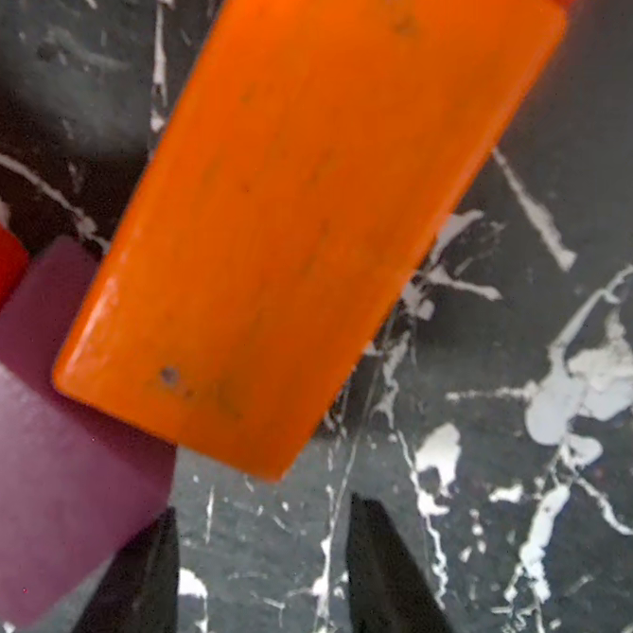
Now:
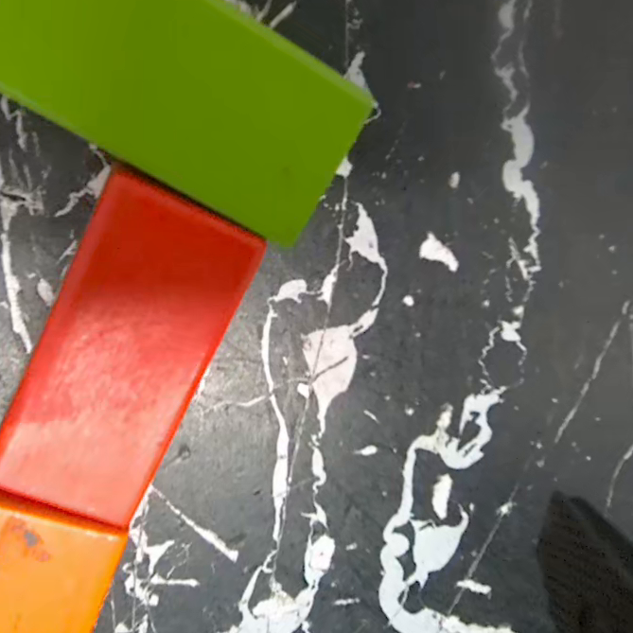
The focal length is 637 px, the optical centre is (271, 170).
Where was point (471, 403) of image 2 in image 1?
out of view
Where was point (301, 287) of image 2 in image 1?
out of view
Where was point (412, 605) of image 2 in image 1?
out of view
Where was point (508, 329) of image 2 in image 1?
out of view
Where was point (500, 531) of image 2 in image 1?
out of view
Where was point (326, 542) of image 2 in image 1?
out of view
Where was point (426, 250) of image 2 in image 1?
out of view
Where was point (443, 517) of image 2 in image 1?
out of view
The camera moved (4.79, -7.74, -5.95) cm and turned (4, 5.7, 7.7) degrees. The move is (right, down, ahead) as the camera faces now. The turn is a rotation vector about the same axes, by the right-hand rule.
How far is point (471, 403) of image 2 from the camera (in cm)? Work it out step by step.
Same point in image 1: out of view, so can't triangulate
Estimated depth ≈ 16.2 cm
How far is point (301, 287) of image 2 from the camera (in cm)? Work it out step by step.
Same point in image 1: out of view, so can't triangulate
Estimated depth ≈ 14.8 cm
